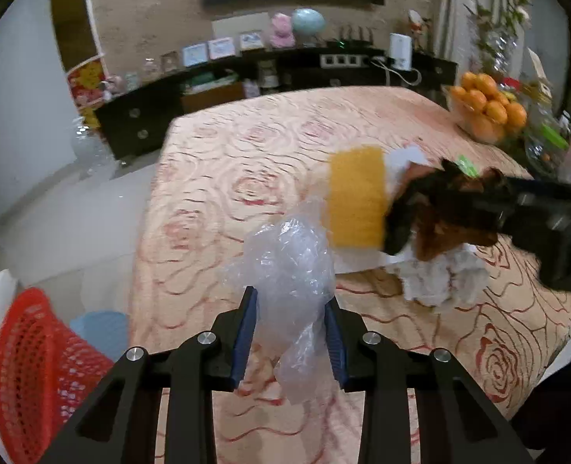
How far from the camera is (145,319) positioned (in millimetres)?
178

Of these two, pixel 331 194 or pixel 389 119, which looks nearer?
pixel 331 194

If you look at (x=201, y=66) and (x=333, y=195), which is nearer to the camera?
(x=333, y=195)

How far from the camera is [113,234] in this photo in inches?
33.54

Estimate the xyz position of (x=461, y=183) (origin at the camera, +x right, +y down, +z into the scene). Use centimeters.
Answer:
(10.0, -2.8, 10.8)

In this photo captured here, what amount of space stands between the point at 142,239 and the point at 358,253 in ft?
0.752

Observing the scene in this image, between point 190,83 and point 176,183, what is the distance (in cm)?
112.9

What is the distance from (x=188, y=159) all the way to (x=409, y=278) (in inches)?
13.54

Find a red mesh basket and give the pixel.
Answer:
(34,365)

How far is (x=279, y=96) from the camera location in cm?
51.7

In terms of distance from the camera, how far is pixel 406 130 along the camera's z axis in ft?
1.197

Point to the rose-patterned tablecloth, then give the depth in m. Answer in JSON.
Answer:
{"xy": [247, 163], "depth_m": 0.317}

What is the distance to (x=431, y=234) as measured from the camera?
0.429ft

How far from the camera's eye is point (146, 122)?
3.501 feet

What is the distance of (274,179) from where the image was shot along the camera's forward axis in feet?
0.945

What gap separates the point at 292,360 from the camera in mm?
109

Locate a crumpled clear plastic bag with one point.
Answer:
[286, 272]

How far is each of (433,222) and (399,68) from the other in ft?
4.926

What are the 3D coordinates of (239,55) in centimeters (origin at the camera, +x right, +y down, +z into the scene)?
(-23.9, -92.2, 99.0)

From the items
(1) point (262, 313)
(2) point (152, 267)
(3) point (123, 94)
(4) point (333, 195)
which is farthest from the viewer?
(3) point (123, 94)
